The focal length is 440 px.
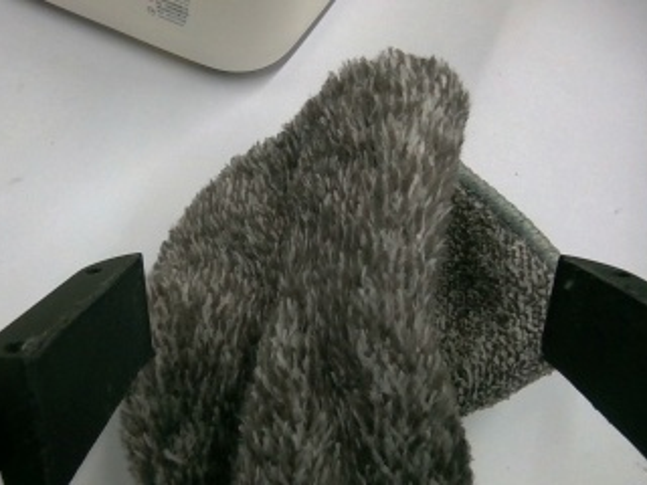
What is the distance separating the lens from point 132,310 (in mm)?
82

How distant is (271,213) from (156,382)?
0.06 metres

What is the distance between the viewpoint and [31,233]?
158mm

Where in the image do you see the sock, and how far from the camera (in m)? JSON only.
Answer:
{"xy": [324, 304], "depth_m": 0.091}

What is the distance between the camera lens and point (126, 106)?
0.19 meters

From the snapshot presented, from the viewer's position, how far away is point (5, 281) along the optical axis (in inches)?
5.82

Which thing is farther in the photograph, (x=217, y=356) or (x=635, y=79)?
(x=635, y=79)

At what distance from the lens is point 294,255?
10.6 centimetres

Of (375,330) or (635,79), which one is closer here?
(375,330)

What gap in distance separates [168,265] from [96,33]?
157 mm

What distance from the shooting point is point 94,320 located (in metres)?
0.07

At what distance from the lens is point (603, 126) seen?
237mm

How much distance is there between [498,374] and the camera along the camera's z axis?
0.399ft

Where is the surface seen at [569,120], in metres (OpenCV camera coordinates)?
(0.130, -0.065, 0.236)

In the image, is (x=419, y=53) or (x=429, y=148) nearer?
(x=429, y=148)

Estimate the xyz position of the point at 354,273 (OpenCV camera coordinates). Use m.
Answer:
(0.006, 0.006, 0.088)

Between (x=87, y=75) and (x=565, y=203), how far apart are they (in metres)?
0.23

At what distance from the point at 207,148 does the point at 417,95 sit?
0.11 metres
